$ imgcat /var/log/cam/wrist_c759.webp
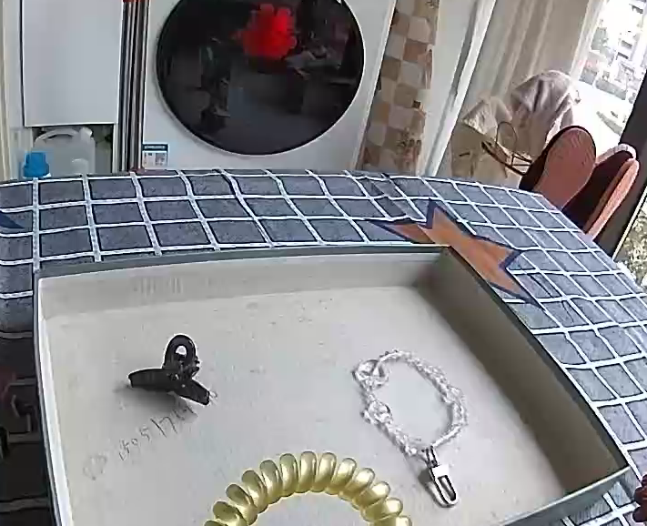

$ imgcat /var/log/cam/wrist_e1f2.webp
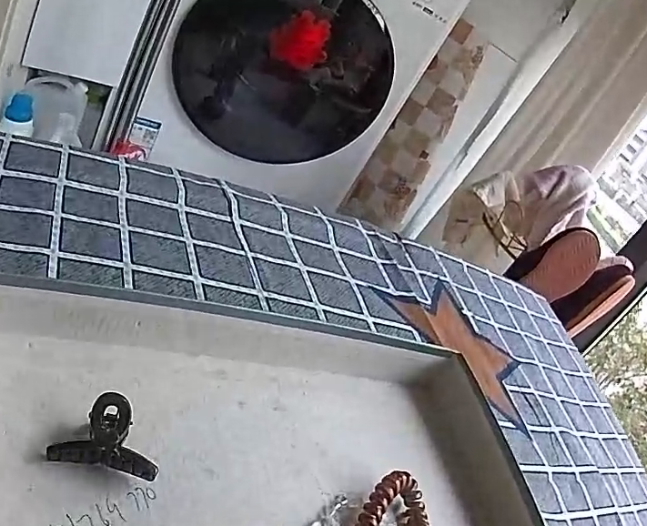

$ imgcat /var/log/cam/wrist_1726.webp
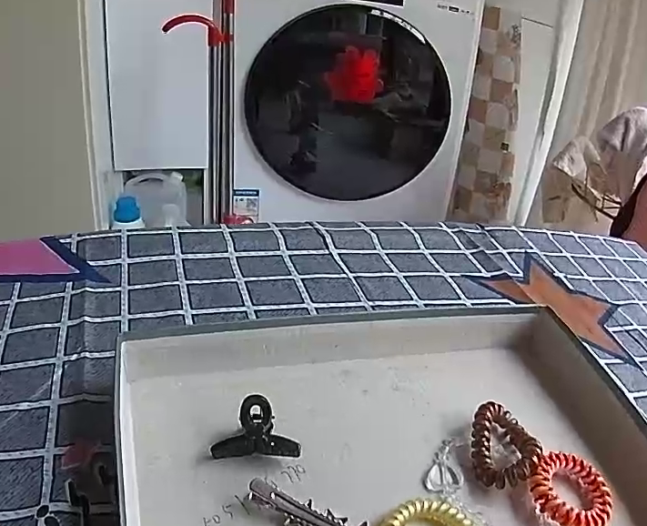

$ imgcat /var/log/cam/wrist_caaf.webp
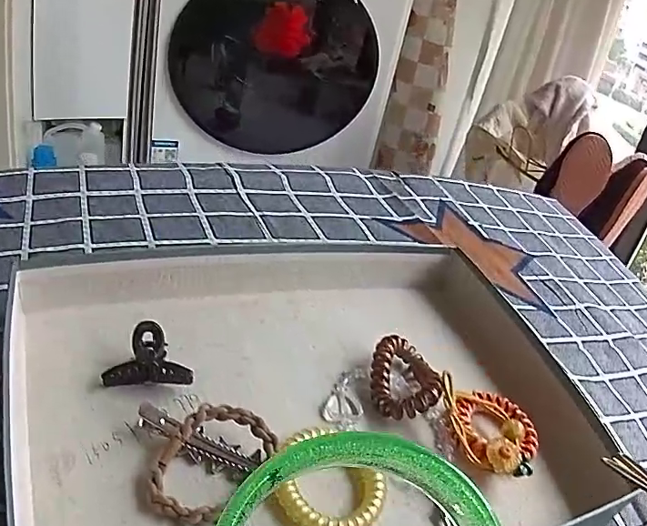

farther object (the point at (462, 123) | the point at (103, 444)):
The point at (462, 123).
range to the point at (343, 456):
0.135 meters.
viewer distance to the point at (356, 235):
0.445 meters.
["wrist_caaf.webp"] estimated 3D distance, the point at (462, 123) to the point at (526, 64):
0.384 meters.
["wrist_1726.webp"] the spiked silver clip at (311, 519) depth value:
0.232 meters.
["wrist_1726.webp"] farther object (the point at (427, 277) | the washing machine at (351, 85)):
The washing machine at (351, 85).
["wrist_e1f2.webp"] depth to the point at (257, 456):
0.246 meters.
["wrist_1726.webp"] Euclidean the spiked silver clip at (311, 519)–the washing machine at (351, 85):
1.180 meters.
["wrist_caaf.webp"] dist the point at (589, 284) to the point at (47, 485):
0.491 meters.
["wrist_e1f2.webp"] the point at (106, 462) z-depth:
0.194 meters.
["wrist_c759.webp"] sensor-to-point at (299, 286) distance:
0.378 meters.
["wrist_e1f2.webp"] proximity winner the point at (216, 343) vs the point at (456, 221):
The point at (216, 343).
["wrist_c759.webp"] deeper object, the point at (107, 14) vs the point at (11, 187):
The point at (107, 14).
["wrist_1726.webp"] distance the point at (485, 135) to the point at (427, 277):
1.133 meters.
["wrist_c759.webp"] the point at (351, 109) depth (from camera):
1.447 meters.
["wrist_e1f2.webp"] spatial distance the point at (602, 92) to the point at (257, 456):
1.245 meters.
